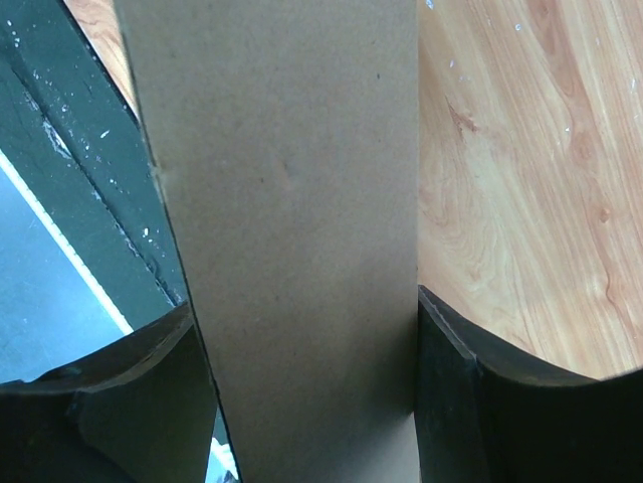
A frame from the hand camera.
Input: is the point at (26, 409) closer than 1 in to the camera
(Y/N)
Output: N
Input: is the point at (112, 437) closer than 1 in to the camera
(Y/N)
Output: N
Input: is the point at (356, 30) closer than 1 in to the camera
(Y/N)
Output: N
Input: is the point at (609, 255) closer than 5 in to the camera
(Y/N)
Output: N
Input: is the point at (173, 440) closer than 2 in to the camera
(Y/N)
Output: N
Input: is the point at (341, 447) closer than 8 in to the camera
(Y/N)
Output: Y
